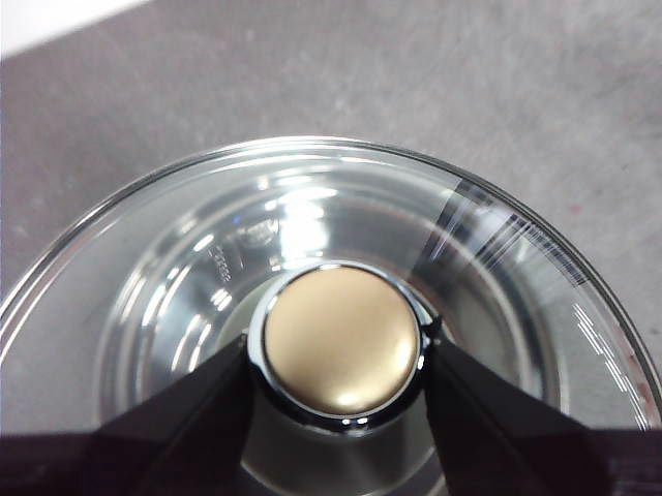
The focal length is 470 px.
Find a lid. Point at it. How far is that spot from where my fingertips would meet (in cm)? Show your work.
Where the fingertips would meet: at (338, 343), depth ≈ 13.3 cm
Lid: at (167, 271), depth ≈ 18.7 cm
Forward = object depth - fingertip depth = 18.7 - 13.3 = 5.4 cm
Right of the fingertips ≈ -6.8 cm
Down from the fingertips ≈ -1.8 cm
Total distance = √(forward² + right² + down²) = √(5.4² + (-6.8)² + (-1.8)²) = 8.9 cm
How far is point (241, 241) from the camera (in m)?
0.194
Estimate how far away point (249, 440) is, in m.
0.116
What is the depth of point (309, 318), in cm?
10.6
